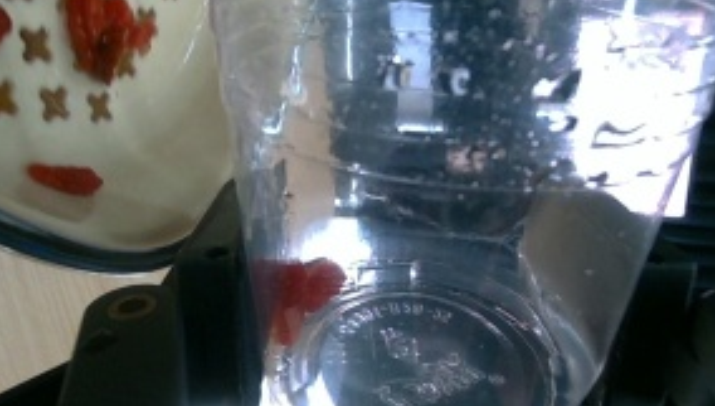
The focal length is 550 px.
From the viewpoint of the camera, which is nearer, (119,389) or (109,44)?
(119,389)

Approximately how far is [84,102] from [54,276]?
152mm

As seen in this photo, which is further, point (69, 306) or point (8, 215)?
point (69, 306)

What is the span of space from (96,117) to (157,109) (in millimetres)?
15

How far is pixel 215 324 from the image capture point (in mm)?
73

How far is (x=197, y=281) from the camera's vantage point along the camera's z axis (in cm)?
7.2

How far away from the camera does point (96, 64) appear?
0.354 ft

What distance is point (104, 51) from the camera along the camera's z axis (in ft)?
0.356

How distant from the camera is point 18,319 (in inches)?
8.49

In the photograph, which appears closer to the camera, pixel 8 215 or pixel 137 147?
pixel 8 215

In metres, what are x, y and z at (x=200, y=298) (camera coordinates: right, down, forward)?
(-0.021, 0.013, 0.072)

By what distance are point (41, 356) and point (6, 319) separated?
0.026 metres

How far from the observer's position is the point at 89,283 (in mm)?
248

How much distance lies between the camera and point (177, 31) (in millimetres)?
129

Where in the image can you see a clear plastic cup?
(449, 175)

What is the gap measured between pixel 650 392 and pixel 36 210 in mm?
97

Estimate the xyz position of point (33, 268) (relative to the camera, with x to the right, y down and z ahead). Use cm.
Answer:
(-13.1, 2.6, 22.0)

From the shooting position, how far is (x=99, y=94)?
4.32 inches
